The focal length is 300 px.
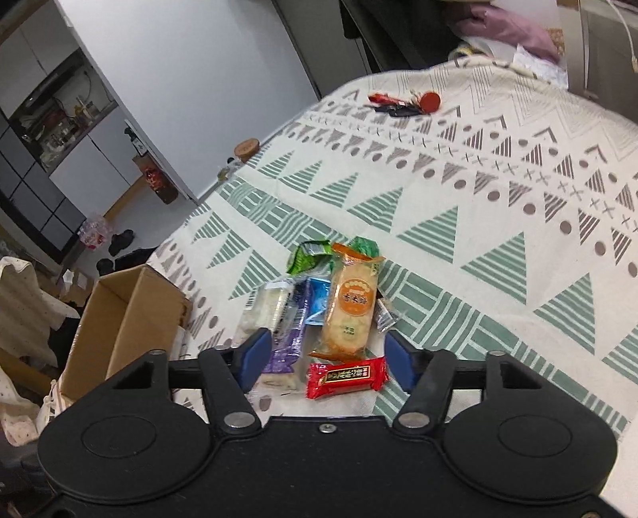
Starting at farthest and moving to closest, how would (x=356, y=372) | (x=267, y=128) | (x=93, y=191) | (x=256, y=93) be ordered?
(x=93, y=191) > (x=267, y=128) > (x=256, y=93) > (x=356, y=372)

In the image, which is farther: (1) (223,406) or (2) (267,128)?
(2) (267,128)

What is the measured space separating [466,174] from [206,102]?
1.348 m

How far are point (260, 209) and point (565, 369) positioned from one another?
44.9cm

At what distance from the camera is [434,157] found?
0.376m

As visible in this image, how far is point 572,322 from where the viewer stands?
188 millimetres

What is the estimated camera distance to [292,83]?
4.780 ft

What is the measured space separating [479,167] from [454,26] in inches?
22.81

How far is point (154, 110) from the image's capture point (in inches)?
42.27

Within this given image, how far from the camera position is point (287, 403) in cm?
24.8

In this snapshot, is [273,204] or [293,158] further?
[293,158]

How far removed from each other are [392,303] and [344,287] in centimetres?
5.4

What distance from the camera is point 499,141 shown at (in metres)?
0.343

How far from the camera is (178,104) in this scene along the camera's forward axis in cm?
113.6

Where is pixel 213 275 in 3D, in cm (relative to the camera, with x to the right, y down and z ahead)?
(-16.3, 1.8, 41.0)

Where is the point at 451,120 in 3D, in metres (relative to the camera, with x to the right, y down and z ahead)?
(0.199, -0.227, 0.408)

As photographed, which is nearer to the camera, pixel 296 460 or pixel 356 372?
pixel 296 460

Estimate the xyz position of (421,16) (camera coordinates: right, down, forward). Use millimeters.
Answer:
(239, -620, 528)

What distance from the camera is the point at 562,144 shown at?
0.290 meters

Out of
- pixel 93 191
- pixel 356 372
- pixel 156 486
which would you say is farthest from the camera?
pixel 93 191

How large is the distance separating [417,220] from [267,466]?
0.313 m

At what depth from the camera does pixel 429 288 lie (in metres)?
0.265

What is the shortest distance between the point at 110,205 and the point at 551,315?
284.3 cm
